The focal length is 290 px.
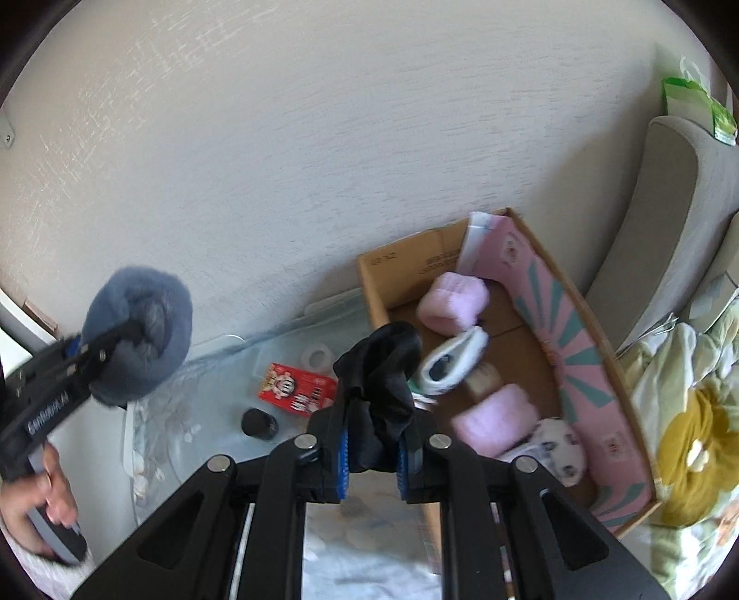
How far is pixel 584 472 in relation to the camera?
191 mm

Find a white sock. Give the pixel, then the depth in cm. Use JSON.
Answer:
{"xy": [455, 358], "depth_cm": 26.2}

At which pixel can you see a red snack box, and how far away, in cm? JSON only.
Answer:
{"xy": [298, 390], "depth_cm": 31.7}

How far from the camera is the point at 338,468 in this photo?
2.74 inches

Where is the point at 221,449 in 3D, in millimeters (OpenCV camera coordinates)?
(-191, 173, 301)

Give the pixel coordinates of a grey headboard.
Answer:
(670,222)

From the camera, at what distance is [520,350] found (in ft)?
0.933

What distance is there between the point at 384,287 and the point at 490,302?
0.426 ft

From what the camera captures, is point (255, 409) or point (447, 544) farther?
point (255, 409)

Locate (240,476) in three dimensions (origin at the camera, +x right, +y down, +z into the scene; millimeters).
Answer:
(-37, 46, 66)

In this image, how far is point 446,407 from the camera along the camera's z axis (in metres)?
0.275

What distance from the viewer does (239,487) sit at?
0.203ft

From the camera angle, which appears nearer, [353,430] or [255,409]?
[353,430]

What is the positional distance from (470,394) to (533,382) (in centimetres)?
7.2

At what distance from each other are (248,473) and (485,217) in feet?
1.039

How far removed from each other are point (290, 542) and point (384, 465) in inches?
2.03

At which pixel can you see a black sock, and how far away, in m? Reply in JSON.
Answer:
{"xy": [379, 383], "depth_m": 0.104}

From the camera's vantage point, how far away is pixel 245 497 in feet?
0.205

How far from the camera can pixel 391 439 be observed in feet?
0.286

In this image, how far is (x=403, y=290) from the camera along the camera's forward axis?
347 mm

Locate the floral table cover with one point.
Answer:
(222,383)

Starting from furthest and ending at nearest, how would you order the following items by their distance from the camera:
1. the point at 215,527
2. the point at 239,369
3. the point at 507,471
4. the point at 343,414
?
the point at 239,369
the point at 343,414
the point at 507,471
the point at 215,527

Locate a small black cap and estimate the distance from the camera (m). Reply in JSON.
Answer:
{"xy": [259, 423], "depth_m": 0.294}
